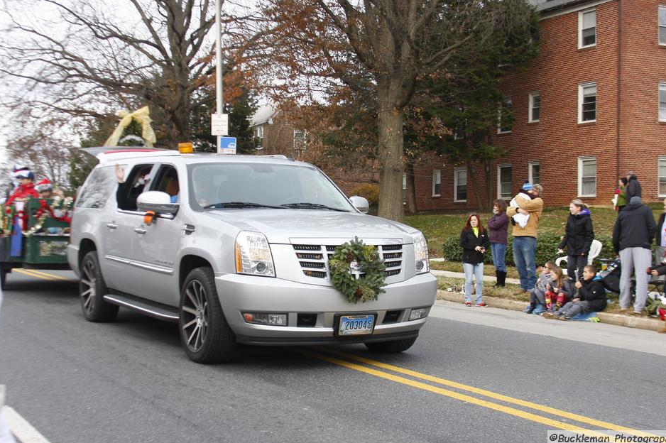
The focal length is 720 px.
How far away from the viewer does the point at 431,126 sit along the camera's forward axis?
31849 mm

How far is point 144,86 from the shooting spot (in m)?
26.3

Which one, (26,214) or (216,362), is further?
(26,214)

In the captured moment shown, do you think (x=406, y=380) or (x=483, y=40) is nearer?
(x=406, y=380)

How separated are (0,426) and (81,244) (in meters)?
7.45

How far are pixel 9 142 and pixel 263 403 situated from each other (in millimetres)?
25286

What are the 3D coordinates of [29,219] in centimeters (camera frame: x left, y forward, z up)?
(499, 1183, 3)

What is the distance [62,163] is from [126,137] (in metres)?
39.6

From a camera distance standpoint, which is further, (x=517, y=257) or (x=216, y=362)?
(x=517, y=257)

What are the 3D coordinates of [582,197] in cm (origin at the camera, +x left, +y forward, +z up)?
(-1067, 3061, 102)

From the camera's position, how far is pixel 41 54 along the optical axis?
1042 inches

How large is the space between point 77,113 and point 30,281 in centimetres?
1367

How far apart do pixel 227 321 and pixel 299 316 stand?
656 millimetres

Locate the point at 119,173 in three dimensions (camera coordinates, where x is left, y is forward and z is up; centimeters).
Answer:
(265, 894, 60)

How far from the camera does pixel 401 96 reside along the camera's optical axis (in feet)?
70.3

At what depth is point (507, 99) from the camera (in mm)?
33972

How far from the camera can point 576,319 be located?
37.0ft

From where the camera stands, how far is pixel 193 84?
26987mm

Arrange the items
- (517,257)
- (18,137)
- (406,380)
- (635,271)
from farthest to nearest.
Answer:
(18,137) → (517,257) → (635,271) → (406,380)

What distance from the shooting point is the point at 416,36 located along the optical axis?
2083 cm

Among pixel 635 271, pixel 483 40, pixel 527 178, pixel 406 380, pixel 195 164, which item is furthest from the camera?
pixel 527 178

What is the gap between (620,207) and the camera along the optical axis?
19783 millimetres

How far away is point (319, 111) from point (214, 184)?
18.4 m
